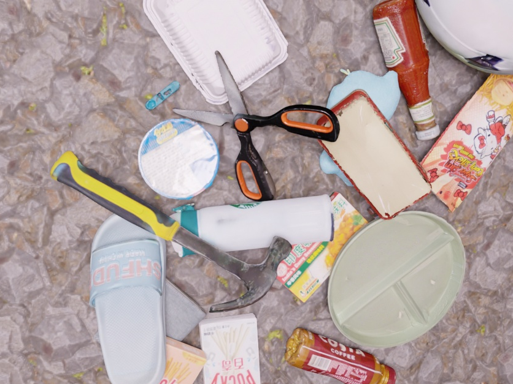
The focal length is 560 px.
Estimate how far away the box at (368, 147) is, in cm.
76.3
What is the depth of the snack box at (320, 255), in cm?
84.0
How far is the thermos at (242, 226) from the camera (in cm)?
78.0
